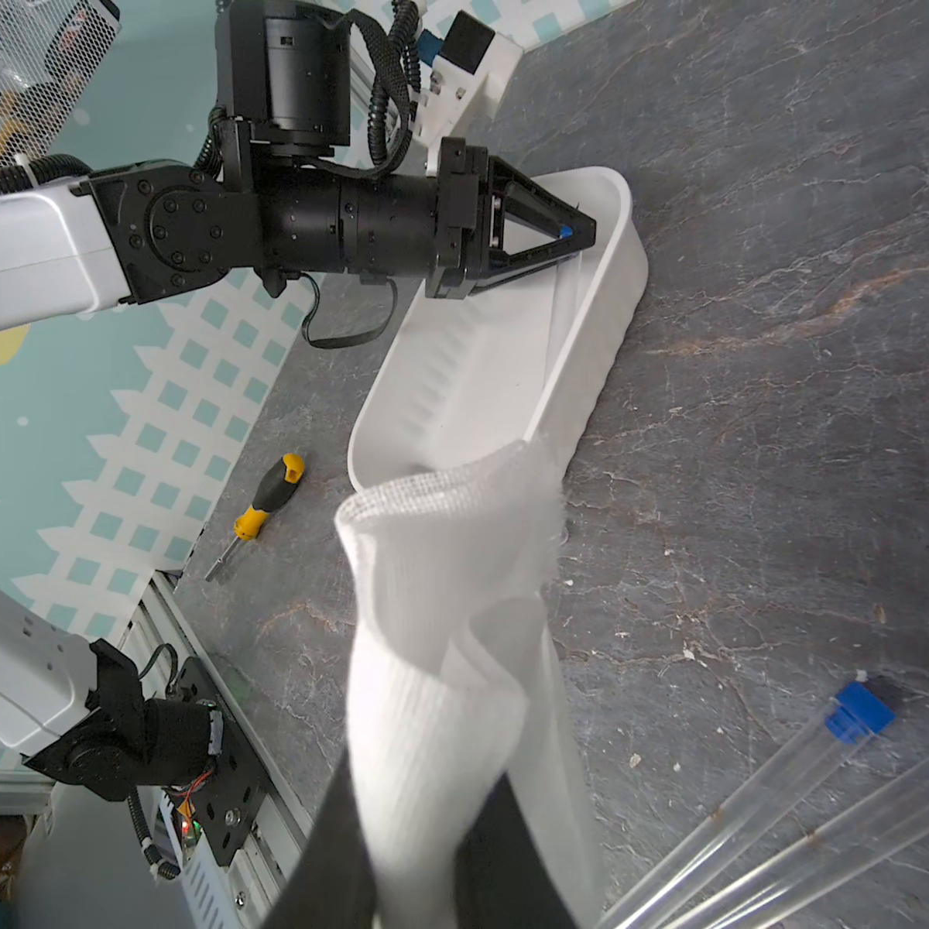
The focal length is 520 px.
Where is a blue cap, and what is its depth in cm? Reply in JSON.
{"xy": [858, 718], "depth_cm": 20.2}
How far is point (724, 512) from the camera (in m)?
0.271
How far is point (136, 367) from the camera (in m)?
0.678
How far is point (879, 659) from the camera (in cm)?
21.1
